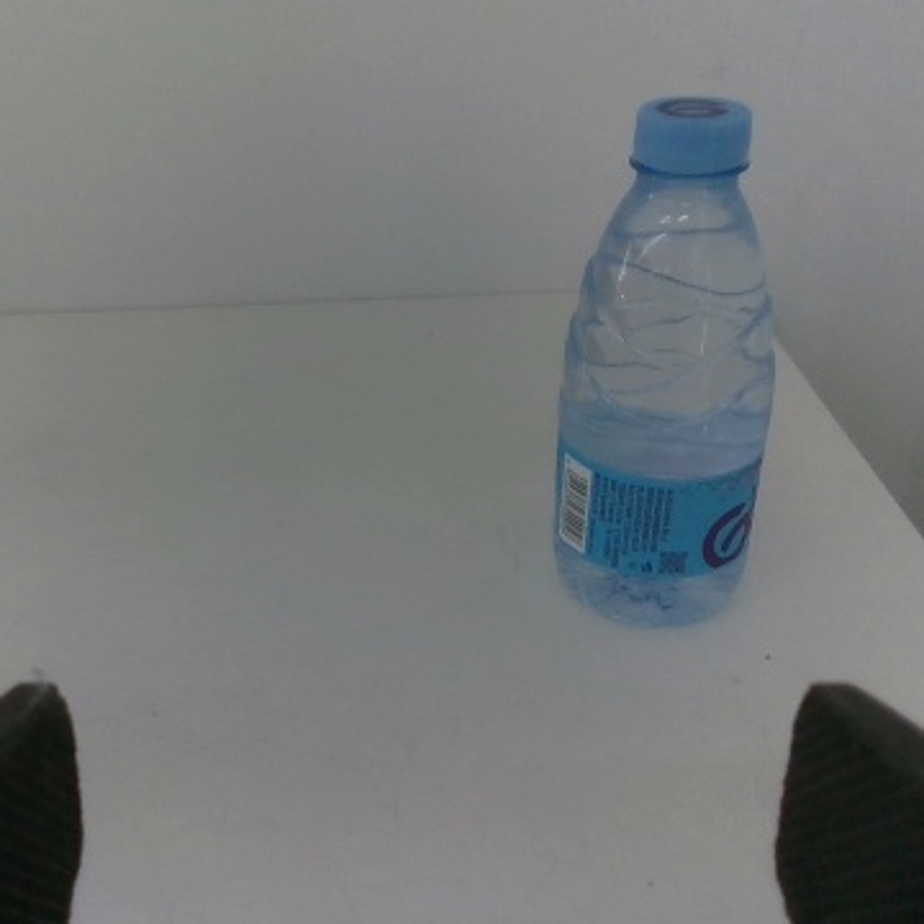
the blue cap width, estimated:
30 millimetres
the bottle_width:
63 millimetres
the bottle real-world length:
168 millimetres
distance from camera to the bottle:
341 millimetres
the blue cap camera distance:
311 millimetres
